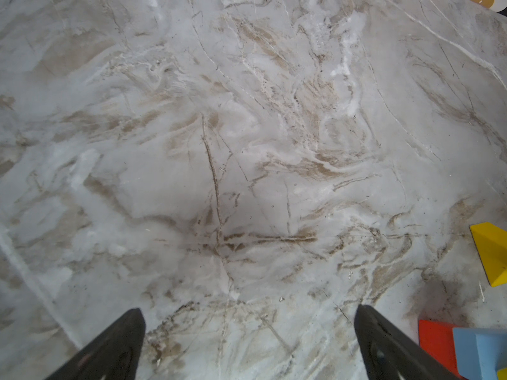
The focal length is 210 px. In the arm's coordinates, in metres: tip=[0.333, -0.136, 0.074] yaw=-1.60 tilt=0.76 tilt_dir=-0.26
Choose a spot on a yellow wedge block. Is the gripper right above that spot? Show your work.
Yellow wedge block: pixel (505, 254)
Spot straight below the gripper: (229, 299)
Error right in the picture ≈ 0.252 m
Error up in the picture ≈ 0.031 m
Picture right, in the arm's axes = (cos(yaw), sin(yaw)) = (cos(-1.60), sin(-1.60)) = (-0.029, -1.000)
Picture up, in the arm's axes = (-sin(yaw), cos(yaw)) = (1.000, -0.029)
Move = error right * picture right + error up * picture up = 0.252 * (-0.029, -1.000) + 0.031 * (1.000, -0.029) = (0.024, -0.253) m
New position = tip + move = (0.333, -0.136) + (0.024, -0.253) = (0.357, -0.389) m
Distance to move = sqrt(0.024^2 + (-0.253)^2) = 0.254 m
Lined up (within 0.02 m)? 0.254 >= 0.02, so no
